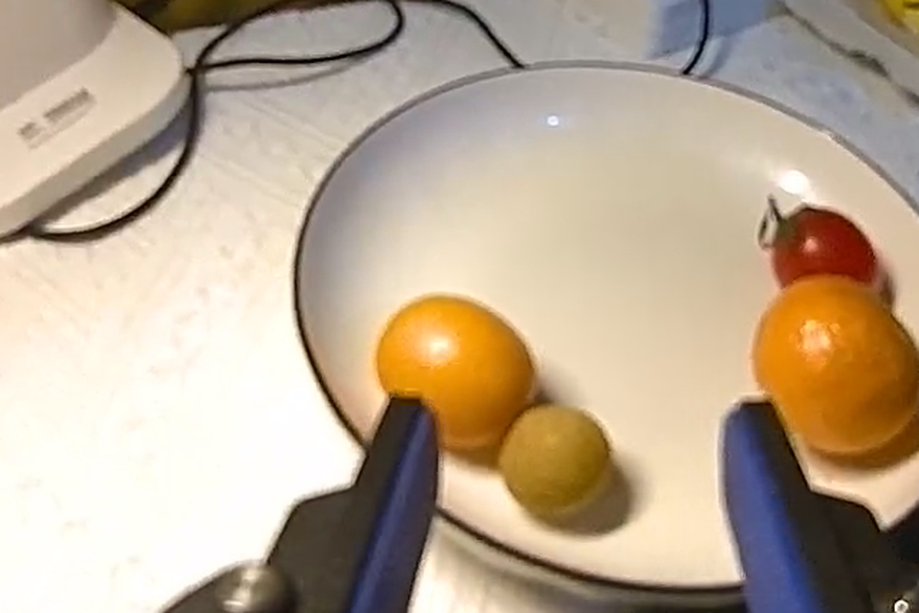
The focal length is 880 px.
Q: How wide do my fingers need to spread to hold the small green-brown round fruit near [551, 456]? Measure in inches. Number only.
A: 0.9
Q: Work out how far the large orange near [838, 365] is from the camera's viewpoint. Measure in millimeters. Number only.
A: 189
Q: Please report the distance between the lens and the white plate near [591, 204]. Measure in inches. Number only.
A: 10.5
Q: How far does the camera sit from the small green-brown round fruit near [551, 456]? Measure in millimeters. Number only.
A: 177
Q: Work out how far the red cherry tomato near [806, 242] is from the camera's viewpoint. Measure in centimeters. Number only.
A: 23.3
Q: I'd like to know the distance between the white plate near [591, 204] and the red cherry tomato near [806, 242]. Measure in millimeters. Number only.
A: 68
